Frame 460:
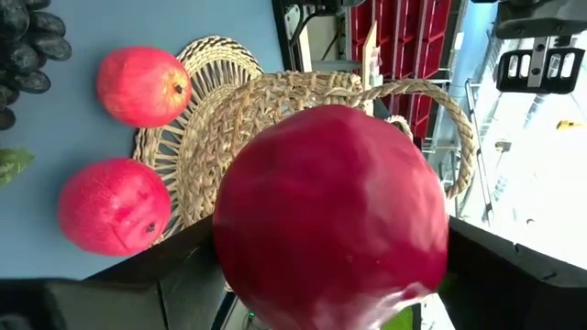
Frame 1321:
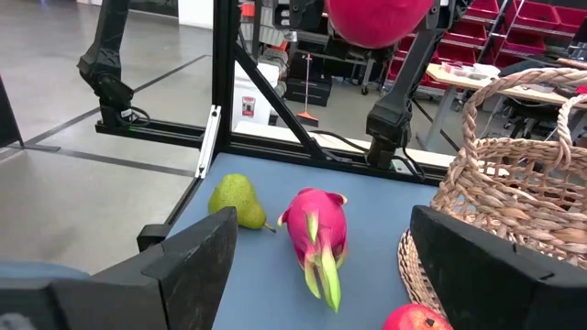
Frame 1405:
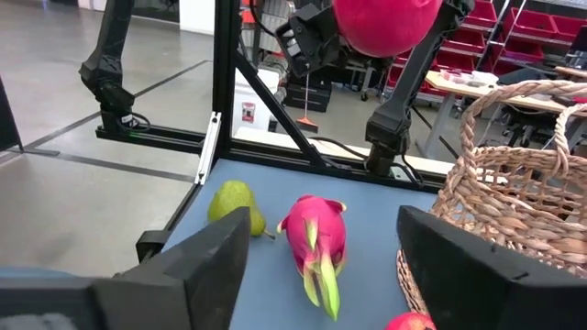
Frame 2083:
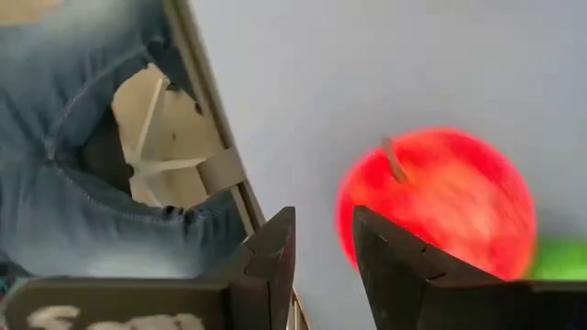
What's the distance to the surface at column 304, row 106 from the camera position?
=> Looks like 190 mm.
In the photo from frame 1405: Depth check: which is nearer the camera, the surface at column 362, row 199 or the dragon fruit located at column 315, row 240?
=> Closer: the dragon fruit located at column 315, row 240
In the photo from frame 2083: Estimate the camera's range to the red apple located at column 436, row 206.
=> Its depth is about 124 mm.
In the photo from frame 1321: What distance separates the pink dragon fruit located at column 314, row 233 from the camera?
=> 364 mm, roughly.
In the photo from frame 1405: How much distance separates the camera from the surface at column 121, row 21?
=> It's about 570 mm away.
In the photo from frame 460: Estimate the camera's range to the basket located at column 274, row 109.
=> Looks like 308 mm.
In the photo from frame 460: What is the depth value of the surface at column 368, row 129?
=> It's 74 mm away.
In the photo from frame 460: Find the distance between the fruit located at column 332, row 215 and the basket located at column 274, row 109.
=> Approximately 255 mm.
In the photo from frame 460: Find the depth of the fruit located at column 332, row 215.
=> Looks like 65 mm.
